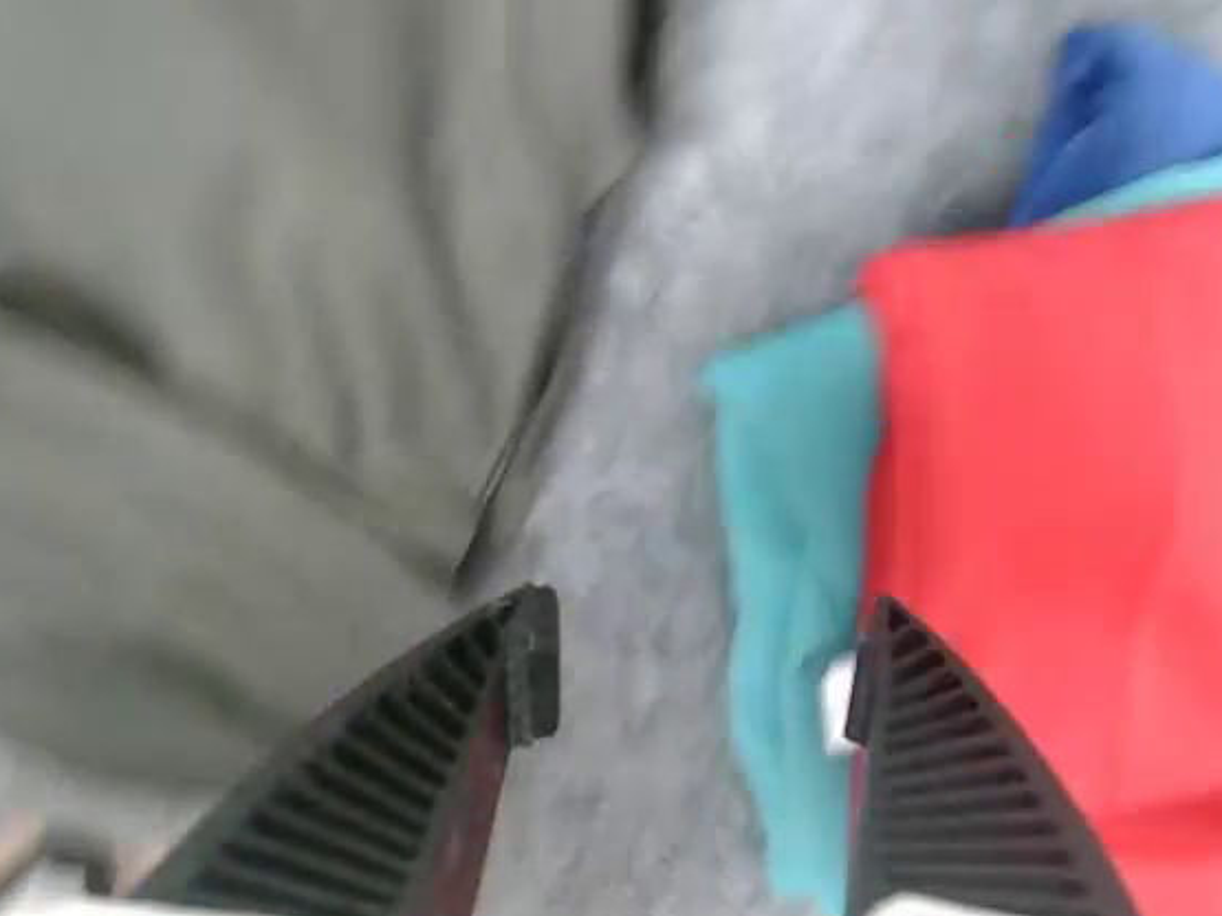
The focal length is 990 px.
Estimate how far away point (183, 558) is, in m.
0.206
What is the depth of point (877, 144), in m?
0.208
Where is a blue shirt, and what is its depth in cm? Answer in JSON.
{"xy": [1141, 115], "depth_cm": 17.7}
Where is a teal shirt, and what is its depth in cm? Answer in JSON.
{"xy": [789, 500], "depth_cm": 20.2}
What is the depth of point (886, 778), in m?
0.094
